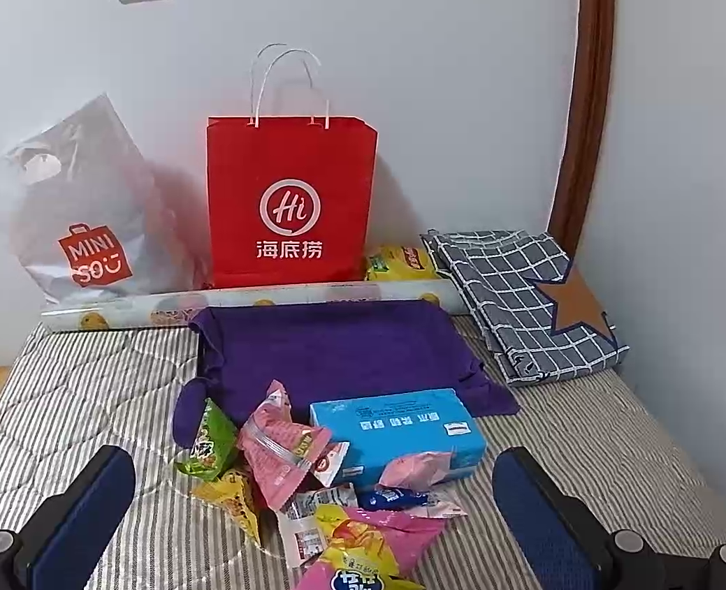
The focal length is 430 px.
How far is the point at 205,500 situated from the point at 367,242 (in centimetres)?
54.5

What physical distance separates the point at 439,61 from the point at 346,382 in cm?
54.8

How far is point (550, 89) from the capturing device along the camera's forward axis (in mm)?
723

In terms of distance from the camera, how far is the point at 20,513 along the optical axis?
0.881ft

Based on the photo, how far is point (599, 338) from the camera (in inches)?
24.21

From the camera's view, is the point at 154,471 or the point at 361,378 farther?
the point at 361,378

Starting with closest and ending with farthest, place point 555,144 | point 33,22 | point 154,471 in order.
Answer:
point 154,471 < point 33,22 < point 555,144

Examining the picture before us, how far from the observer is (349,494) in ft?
1.118

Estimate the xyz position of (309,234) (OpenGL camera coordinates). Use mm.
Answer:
(-77, 88, -615)

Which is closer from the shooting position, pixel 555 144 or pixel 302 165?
pixel 302 165

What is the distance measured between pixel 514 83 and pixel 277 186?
1.617 feet

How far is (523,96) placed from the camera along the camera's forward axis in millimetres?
717

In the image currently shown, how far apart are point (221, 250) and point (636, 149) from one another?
2.449 feet

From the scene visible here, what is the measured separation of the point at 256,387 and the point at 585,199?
73.5cm

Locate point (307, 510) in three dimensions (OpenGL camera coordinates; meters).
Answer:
(-0.043, -0.177, -0.319)

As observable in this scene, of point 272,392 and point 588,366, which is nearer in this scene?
point 272,392

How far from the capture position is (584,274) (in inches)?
32.53

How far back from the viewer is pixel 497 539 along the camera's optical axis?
0.341m

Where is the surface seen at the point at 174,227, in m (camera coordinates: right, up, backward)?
(-0.270, 0.102, -0.575)

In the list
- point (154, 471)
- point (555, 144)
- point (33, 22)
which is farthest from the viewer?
point (555, 144)

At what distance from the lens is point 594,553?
6.3 cm

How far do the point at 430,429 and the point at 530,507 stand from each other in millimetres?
306

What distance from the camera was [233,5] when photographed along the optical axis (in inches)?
20.57
